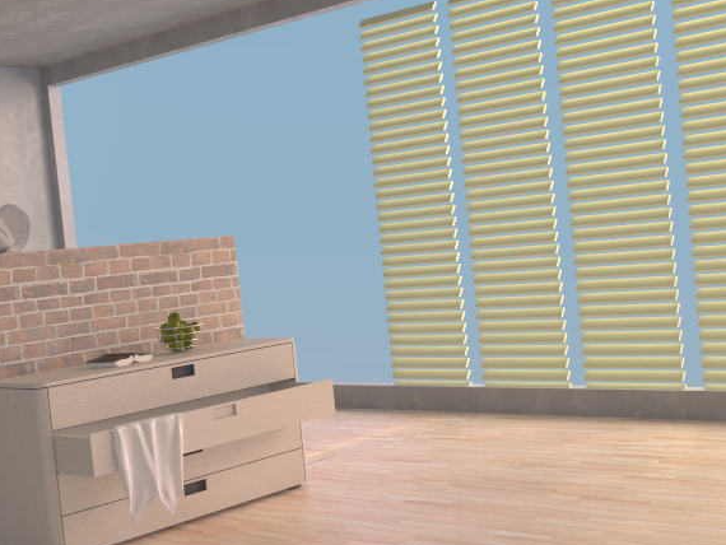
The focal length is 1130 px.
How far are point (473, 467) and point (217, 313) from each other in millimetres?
1284

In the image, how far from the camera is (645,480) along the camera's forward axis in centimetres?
411

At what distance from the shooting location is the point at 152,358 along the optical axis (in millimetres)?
4321

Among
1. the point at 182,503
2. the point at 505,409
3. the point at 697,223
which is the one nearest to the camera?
the point at 182,503

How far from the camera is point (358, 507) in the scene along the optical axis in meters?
4.18

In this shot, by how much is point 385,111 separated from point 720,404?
248cm

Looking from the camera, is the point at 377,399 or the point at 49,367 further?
the point at 377,399

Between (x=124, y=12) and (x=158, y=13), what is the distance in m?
0.22

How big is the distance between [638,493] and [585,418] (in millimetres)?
1607

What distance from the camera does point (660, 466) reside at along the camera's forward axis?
4.31 metres

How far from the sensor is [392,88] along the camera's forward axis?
20.6 ft

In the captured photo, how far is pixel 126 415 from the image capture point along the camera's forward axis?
13.7 feet

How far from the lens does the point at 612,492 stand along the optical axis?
3995mm

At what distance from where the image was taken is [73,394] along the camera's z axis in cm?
386

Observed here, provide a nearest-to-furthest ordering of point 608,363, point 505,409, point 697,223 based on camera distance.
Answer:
point 697,223
point 608,363
point 505,409

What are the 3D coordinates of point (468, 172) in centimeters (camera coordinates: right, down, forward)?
(56, -53, 599)

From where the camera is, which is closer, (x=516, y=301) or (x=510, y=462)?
(x=510, y=462)

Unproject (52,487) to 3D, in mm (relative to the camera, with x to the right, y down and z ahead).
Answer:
(-1023, 710, 3787)

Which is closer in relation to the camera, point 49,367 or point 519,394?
point 49,367

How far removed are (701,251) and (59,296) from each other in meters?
2.83

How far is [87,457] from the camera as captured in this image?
3671 millimetres

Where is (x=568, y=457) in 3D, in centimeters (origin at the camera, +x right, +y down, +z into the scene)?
(86, 77, 466)

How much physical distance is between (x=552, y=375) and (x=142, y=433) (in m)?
2.60
